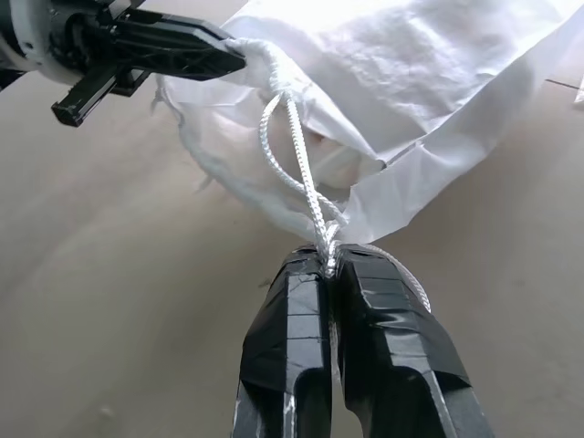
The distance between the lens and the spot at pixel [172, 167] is 27.9 cm.
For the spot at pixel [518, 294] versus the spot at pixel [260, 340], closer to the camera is the spot at pixel [260, 340].
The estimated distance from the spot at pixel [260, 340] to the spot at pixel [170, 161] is 24.9 cm.
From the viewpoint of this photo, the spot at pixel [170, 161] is 28.4 cm away.
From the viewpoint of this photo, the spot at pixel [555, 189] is 16.9 cm away.
